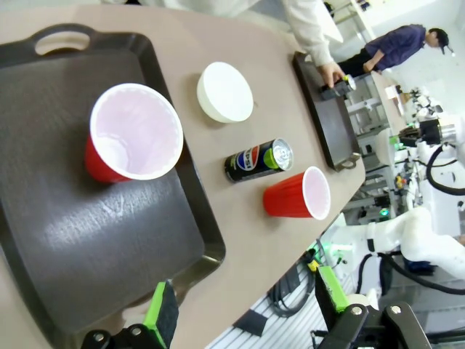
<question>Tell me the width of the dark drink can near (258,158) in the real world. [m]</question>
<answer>0.048 m.</answer>
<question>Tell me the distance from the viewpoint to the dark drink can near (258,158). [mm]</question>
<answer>410 mm.</answer>
